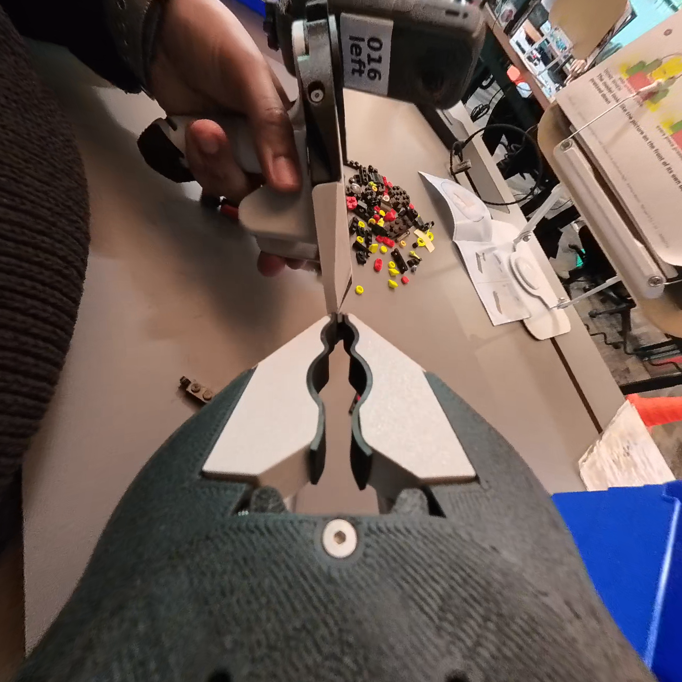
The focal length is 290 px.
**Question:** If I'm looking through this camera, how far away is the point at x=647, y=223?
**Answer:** 31.3 cm

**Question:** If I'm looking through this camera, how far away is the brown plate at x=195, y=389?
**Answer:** 16.8 cm

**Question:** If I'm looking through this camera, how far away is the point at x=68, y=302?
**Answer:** 12.4 cm

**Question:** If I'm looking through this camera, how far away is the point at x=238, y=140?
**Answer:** 16.3 cm

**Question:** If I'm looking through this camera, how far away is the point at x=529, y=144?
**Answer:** 155.5 cm

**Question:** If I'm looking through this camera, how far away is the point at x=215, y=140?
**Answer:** 15.0 cm

